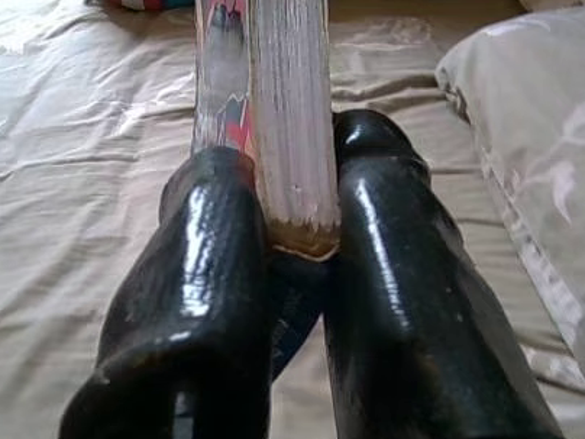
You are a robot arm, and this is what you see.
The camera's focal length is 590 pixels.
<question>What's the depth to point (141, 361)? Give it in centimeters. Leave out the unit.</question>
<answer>6.9</answer>
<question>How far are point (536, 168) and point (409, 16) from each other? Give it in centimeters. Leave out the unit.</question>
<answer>43.1</answer>
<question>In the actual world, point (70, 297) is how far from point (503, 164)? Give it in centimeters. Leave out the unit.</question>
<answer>43.1</answer>
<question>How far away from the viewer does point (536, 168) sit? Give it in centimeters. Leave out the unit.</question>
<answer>52.8</answer>
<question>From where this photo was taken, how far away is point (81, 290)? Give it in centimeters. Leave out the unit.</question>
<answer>52.2</answer>
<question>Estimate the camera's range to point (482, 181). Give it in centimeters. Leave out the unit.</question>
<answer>62.2</answer>
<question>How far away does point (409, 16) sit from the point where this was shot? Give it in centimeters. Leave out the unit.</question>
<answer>87.3</answer>
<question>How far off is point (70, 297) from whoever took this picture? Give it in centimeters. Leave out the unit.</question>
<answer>51.6</answer>
